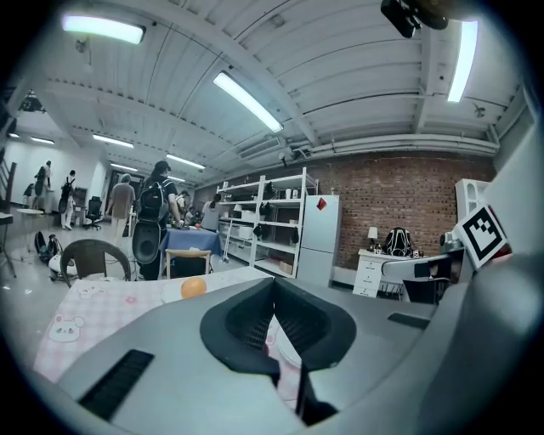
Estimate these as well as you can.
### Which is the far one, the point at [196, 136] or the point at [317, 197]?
The point at [196, 136].

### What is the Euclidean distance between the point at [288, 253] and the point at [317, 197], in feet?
Approximately 4.4 feet.

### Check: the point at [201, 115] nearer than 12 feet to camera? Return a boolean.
True

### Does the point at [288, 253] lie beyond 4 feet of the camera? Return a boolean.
True

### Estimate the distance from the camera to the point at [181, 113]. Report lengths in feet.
Approximately 6.0 feet.

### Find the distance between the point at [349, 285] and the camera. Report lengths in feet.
Approximately 6.5 feet.

